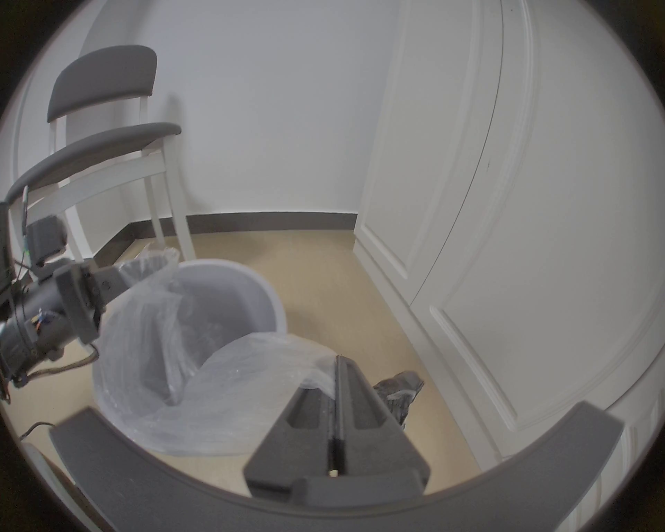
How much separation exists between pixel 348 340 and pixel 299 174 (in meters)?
0.667

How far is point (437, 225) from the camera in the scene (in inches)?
13.07

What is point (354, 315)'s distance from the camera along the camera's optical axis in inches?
19.54

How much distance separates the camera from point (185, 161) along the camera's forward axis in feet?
1.699

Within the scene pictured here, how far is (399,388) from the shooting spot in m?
0.203

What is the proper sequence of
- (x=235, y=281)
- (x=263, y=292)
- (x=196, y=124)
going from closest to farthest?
1. (x=263, y=292)
2. (x=235, y=281)
3. (x=196, y=124)

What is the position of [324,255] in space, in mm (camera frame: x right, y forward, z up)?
(-31, 717, 44)

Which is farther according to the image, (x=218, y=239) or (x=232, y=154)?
(x=218, y=239)

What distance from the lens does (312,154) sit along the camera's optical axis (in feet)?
2.177

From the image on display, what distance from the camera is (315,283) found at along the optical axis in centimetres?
57.8

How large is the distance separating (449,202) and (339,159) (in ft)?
1.867

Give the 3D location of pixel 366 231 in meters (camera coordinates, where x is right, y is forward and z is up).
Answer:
(0.124, 0.617, 0.123)

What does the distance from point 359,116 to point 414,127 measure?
40.2cm

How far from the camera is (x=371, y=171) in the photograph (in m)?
0.553

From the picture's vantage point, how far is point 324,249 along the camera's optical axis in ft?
2.493

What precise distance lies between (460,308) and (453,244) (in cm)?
12.1

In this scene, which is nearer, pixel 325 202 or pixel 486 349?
pixel 486 349

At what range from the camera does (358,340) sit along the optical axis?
1.411ft

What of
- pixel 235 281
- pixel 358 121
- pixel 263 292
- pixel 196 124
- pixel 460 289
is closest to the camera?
pixel 263 292

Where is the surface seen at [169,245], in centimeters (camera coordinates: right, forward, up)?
(-71.1, 60.6, 9.5)

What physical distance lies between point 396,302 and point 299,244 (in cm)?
46.3

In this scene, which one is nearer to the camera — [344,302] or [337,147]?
[344,302]

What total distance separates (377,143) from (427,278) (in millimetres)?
449
